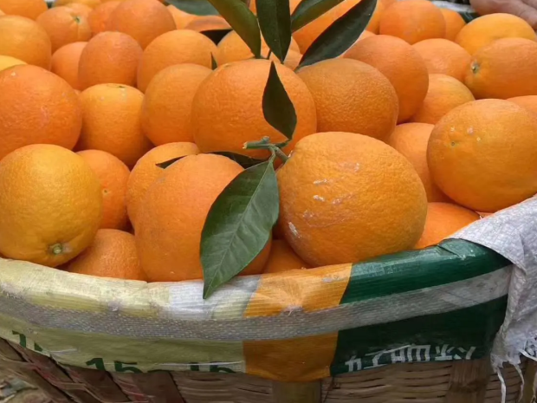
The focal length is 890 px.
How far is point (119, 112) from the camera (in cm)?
64.2
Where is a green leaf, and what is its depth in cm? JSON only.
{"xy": [238, 225], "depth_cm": 46.2}
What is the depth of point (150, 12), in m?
0.744
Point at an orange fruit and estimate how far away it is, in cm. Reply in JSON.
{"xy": [348, 200], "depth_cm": 47.4}
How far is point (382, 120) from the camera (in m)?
0.564
